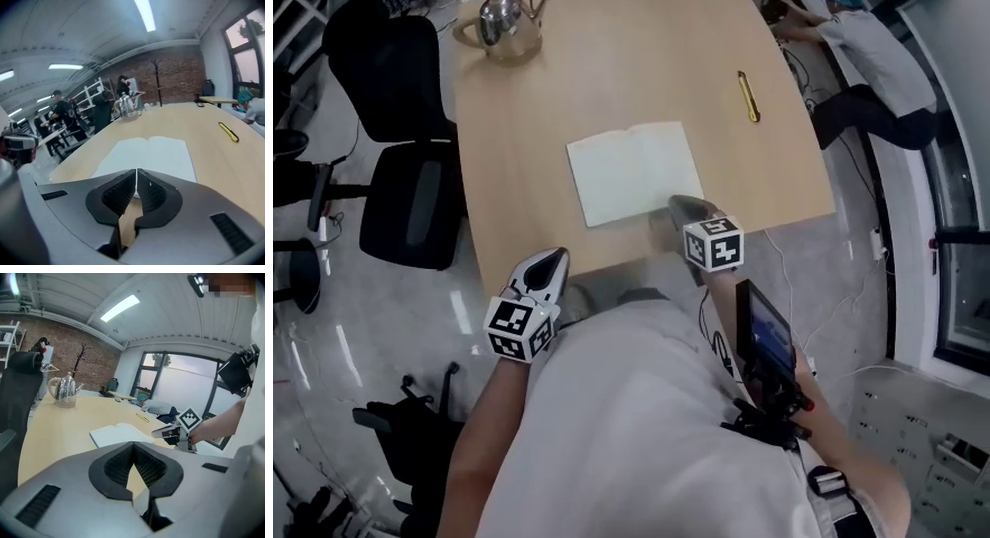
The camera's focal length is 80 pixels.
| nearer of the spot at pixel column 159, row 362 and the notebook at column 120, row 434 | The notebook at column 120, row 434 |
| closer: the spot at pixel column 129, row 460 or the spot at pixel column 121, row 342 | The spot at pixel column 129, row 460 |
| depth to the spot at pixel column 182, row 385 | 2.09 metres |
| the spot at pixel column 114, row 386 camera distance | 3.30 metres |
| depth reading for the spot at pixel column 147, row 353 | 2.94 metres |
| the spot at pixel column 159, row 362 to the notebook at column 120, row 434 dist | 3.05 metres |
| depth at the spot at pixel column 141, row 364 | 3.10 metres |
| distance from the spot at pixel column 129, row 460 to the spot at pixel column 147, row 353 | 3.72 metres |
